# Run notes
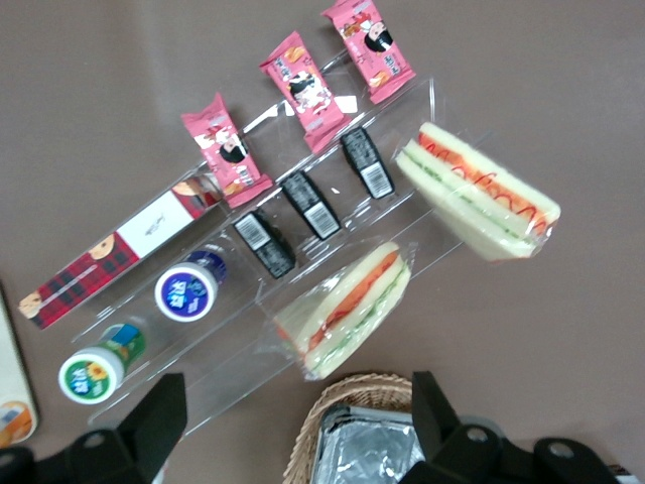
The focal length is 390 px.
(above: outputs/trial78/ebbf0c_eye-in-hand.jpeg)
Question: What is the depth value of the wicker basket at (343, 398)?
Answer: 0.558 metres.

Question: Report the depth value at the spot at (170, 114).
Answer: 0.501 metres.

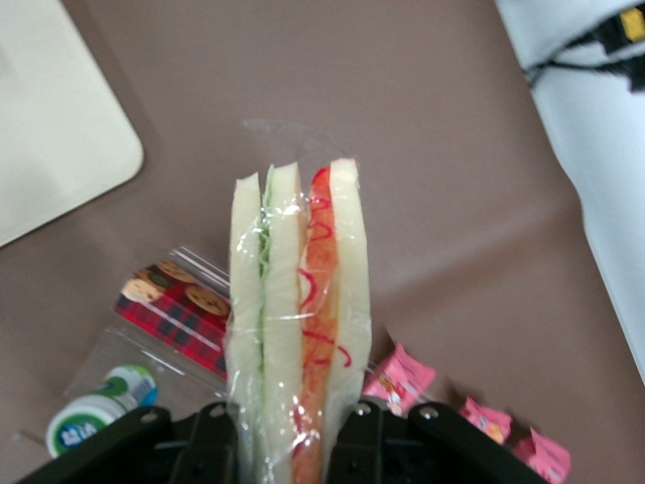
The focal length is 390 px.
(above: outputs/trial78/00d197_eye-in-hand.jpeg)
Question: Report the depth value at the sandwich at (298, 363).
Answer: 0.117 metres.

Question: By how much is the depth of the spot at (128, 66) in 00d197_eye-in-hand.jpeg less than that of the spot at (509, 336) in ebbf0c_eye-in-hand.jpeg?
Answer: 0.141 metres.

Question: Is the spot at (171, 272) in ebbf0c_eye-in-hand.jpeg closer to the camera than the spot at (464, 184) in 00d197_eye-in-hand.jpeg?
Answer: Yep.

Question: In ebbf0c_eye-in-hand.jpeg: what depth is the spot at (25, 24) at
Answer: 0.475 metres.

